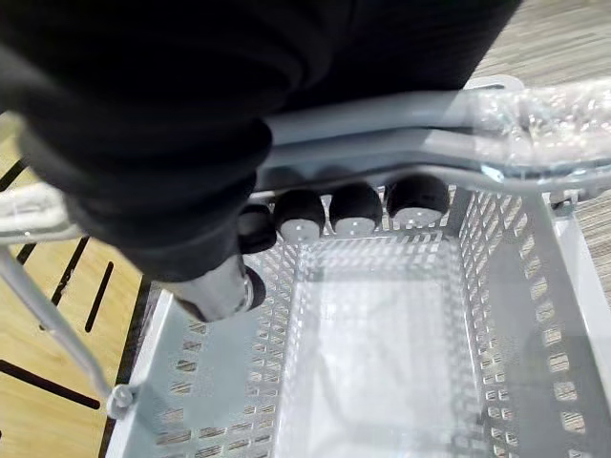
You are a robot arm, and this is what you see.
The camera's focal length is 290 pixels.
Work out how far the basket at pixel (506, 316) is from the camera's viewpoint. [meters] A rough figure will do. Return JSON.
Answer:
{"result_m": 0.21}
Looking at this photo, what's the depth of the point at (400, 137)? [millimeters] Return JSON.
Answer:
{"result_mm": 80}
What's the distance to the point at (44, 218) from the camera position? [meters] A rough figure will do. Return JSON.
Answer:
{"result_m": 0.09}
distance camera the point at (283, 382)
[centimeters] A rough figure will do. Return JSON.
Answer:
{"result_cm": 34}
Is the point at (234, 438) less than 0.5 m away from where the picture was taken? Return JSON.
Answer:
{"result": true}
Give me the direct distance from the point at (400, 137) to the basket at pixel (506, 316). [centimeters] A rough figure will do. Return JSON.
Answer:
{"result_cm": 20}
